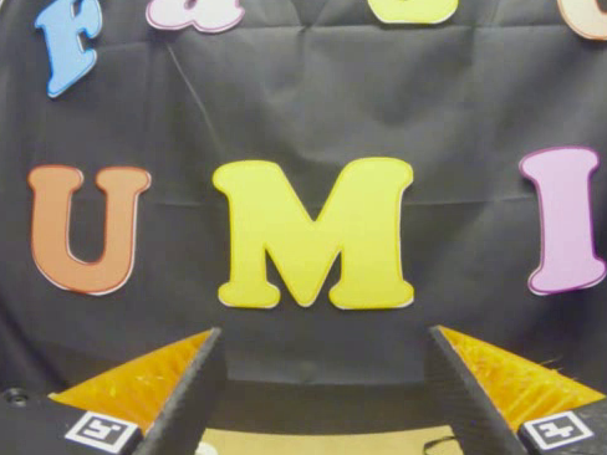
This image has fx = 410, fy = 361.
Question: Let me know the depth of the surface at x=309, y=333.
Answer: Looks like 736 millimetres.

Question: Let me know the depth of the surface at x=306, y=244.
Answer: Looks like 730 millimetres.

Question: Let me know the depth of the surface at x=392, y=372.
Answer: Looks like 715 millimetres.

